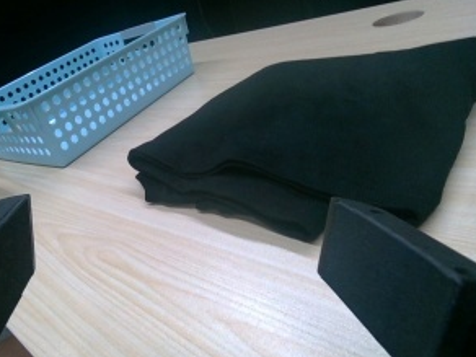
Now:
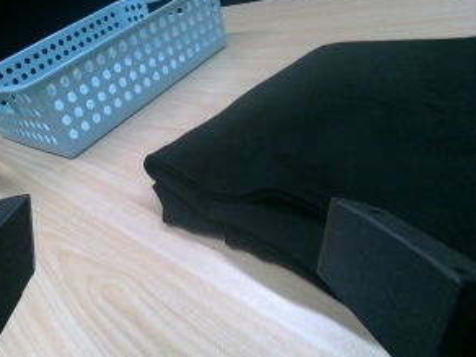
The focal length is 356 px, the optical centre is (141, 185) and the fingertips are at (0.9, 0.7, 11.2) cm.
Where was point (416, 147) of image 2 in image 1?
[335, 127]
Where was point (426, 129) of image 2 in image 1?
[342, 115]
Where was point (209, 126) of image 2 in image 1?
[180, 126]
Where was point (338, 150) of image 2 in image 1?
[280, 134]
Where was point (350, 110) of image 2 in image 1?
[288, 106]
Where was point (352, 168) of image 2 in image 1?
[290, 144]
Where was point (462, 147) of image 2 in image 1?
[365, 124]
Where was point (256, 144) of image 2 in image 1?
[217, 135]
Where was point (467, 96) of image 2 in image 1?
[371, 92]
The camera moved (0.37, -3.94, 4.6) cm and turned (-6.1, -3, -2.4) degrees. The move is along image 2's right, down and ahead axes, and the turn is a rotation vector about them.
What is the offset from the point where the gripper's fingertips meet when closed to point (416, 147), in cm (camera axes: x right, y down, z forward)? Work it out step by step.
Match in image 1: (335, 127)
Lens distortion: small
With the camera's turn undone = (335, 127) rotated by (6.1, 3, 2.4) degrees = (368, 94)
Disparity in y = 94 − 147 = -53 px
Pixels from centre = 94 − 185 = -91 px
Depth = (focal length × move down − pixels from centre × move ahead) ÷ disparity = (356 × (-3.94) − (-91) × 4.6) ÷ (-53) = (-1402.64 − (-418.6)) ÷ (-53) = -984.04 ÷ (-53) = 18.6 cm
Right of the camera ≈ 14.6 cm
Down from the camera ≈ -2.0 cm
Offset = (right, down, depth) − fingertips = (14.6, -2.0, 18.6) − (0.9, 0.7, 11.2) = (13.7, -2.7, 7.4) cm
Between the fingers? no
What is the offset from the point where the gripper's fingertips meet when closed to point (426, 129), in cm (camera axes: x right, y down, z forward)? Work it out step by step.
Match in image 1: (342, 115)
Lens distortion: small
With the camera's turn undone = (342, 115) rotated by (6.1, 3, 2.4) degrees = (377, 81)
Disparity in x = 377 − 426 = -49 px
Pixels from centre = 377 − 141 = 236 px
Depth = (focal length × move right − pixels from centre × move ahead) ÷ disparity = (356 × 0.37 − 236 × 4.6) ÷ (-49) = (131.72 − 1085.6) ÷ (-49) = -953.88 ÷ (-49) = 19.5 cm
Right of the camera ≈ 15.8 cm
Down from the camera ≈ -3.1 cm
Offset = (right, down, depth) − fingertips = (15.8, -3.1, 19.5) − (0.9, 0.7, 11.2) = (14.9, -3.8, 8.3) cm
Between the fingers? no
